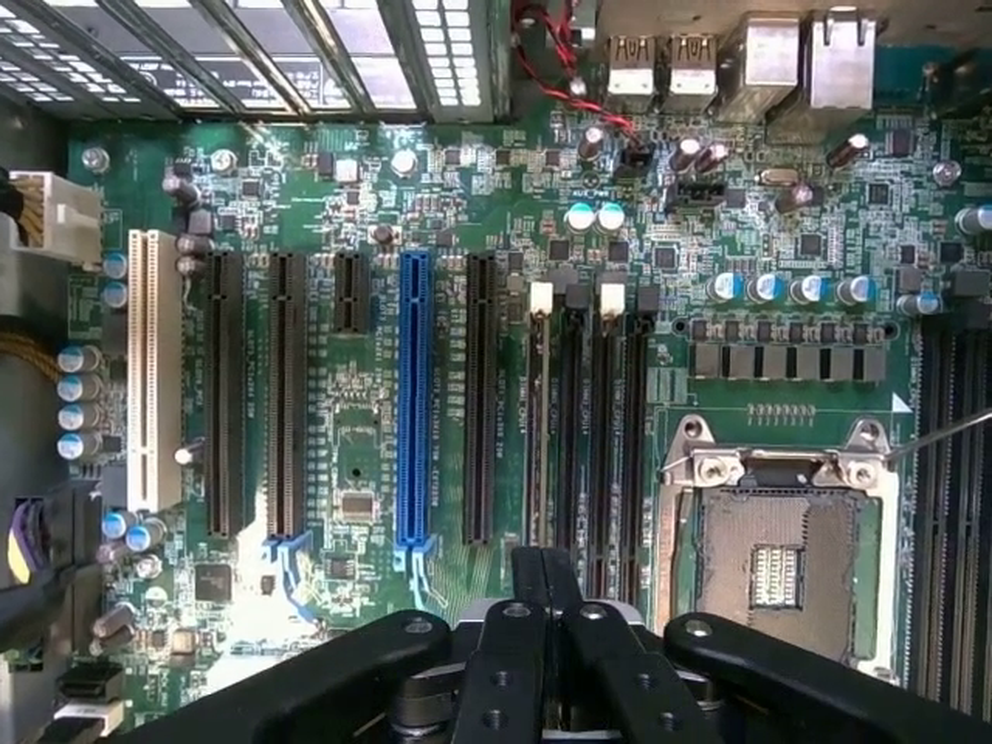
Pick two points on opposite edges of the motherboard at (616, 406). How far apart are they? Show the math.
Actual size ≈ 26.5 cm
Opposite edges: (93, 425), (918, 396)
Size in pixels = sqrt((918 - 93)^2 + (425 - 396)^2) = 826 px
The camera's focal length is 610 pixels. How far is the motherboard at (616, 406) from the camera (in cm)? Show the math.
Distance from the camera = focal length * actual size / size in pixels = 610 * 26.5 / 826 = 19.6 cm
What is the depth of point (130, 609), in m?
0.199
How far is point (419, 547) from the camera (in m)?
0.188
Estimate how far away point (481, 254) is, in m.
0.190
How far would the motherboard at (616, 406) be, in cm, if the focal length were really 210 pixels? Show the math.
Distance from the camera = focal length * actual size / size in pixels = 210 * 26.5 / 826 = 6.7 cm
